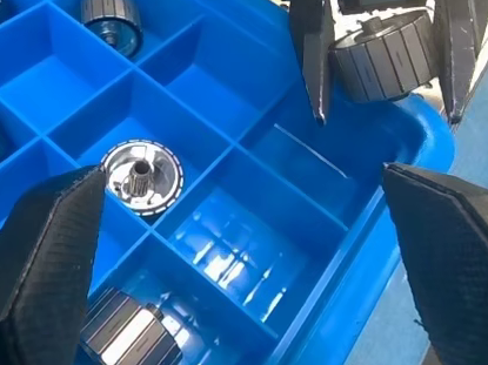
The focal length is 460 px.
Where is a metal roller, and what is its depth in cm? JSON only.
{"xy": [385, 60], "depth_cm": 16.7}
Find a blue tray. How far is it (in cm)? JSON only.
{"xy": [272, 251], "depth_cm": 20.6}
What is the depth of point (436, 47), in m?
0.168
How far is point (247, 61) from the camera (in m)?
0.234
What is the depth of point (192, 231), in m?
0.206
